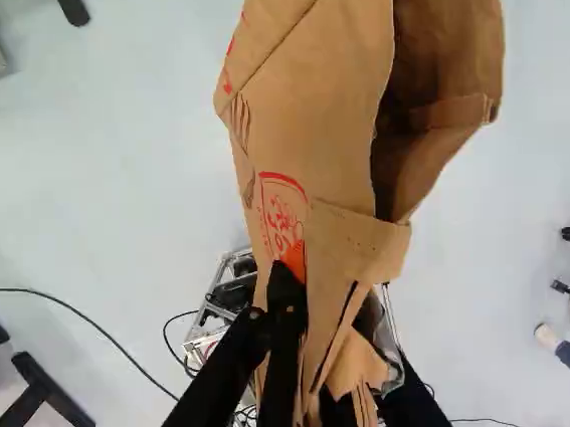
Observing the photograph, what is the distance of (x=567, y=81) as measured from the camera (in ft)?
3.183

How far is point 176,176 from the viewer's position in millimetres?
1053

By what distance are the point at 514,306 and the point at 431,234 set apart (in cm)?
78.6

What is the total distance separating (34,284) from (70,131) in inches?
29.10

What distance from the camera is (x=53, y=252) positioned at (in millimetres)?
1123

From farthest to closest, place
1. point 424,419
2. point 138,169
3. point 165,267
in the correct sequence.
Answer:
point 165,267 → point 138,169 → point 424,419

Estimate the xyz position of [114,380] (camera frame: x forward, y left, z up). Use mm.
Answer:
(1332, 907, -891)

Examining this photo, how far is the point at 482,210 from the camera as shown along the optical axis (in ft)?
3.716

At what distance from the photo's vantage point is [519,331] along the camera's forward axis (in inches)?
53.37

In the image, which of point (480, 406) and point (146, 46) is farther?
point (480, 406)

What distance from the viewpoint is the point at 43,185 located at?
103.6 cm

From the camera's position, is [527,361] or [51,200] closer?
[51,200]

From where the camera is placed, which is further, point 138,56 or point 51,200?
point 51,200

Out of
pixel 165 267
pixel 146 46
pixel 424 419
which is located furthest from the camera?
pixel 165 267

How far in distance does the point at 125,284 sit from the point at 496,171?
6.111 ft

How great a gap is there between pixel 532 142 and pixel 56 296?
238.3 centimetres

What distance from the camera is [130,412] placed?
1395mm

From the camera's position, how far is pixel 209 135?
100.8cm

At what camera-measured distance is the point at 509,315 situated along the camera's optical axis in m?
1.319

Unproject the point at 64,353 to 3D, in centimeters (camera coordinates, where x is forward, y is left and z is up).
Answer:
(127.0, 110.8, -70.6)

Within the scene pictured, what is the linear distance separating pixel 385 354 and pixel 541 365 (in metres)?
2.404

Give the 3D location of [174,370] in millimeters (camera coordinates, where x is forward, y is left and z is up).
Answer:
(1330, 588, -842)

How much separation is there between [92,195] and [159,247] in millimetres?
335
